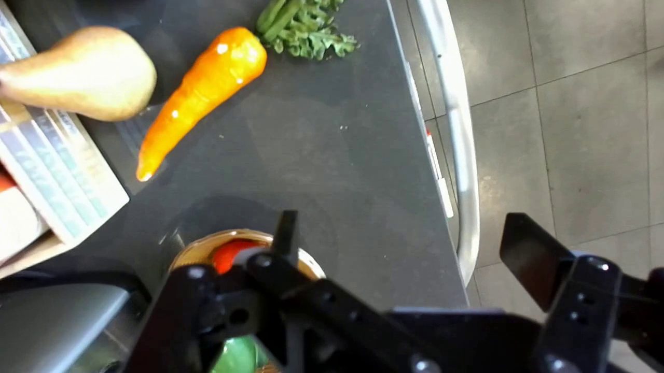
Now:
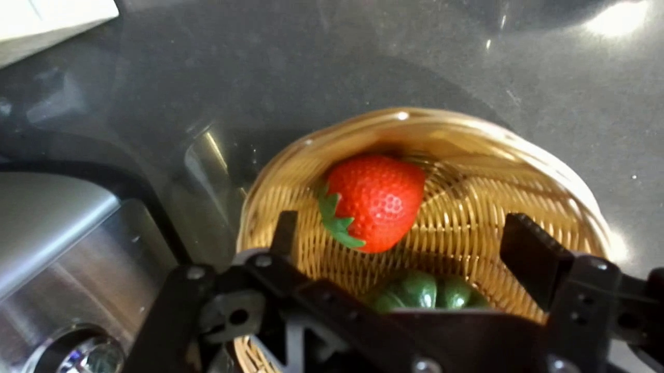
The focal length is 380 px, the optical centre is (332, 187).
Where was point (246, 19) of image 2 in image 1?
[197, 198]
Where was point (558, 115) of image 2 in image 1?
[348, 233]
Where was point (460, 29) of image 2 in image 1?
[297, 201]
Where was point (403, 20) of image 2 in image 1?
[272, 198]
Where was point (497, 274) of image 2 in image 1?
hidden
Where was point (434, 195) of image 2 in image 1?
hidden
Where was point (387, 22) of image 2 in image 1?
[265, 198]
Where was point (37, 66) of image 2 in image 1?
hidden
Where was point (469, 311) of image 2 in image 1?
on the gripper
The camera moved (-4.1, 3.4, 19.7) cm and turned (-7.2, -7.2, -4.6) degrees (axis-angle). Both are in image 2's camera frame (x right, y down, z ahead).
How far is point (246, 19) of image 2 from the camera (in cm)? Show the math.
In image 1: (197, 198)
Lens distortion: small
With the camera's turn undone = (197, 198) rotated by (7.2, 7.2, 4.6) degrees = (250, 142)
Parallax in y = 142 - 19 = 123 px
Pixels from centre = 142 - 187 = -45 px
Depth = (focal length * move down - pixels from centre * move ahead) / parallax = (380 * 3.4 - (-45) * 19.7) / 123 = (1292 - (-886.5)) / 123 = 2178.5 / 123 = 17.7 cm
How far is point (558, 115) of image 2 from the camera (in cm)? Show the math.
In image 1: (348, 233)
Lens distortion: small
With the camera's turn undone = (348, 233) rotated by (7.2, 7.2, 4.6) degrees = (394, 188)
Parallax in x = 394 - 558 = -164 px
Pixels from centre = 394 - 332 = 62 px
Depth = (focal length * move right - pixels from centre * move ahead) / parallax = (380 * (-4.1) - 62 * 19.7) / (-164) = (-1558 - 1221.4) / (-164) = -2779.4 / (-164) = 16.9 cm
